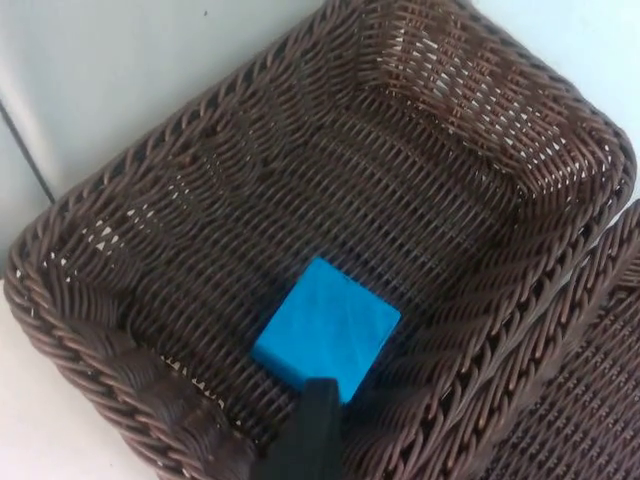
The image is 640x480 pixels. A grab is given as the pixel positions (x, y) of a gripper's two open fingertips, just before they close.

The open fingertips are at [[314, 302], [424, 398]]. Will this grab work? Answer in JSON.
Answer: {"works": false, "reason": "finger_hits_object"}

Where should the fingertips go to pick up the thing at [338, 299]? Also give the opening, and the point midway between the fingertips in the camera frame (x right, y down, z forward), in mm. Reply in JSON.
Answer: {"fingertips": [[261, 302], [382, 383]], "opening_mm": 72, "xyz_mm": [-1, 45, 302]}

